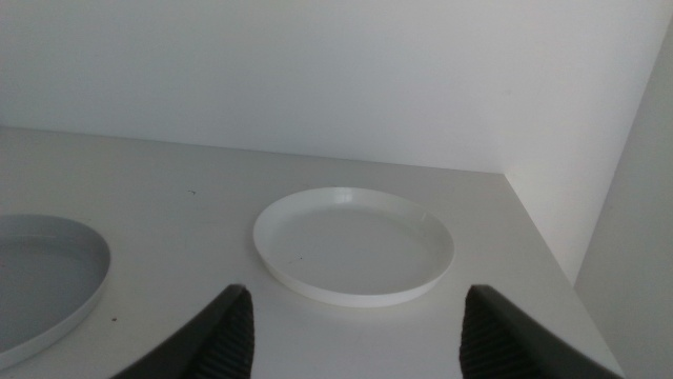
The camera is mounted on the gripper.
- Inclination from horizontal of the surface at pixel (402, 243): 1 deg
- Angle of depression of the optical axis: 25 deg
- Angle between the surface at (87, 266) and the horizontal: 4 deg
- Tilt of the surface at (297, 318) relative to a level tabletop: 0 deg
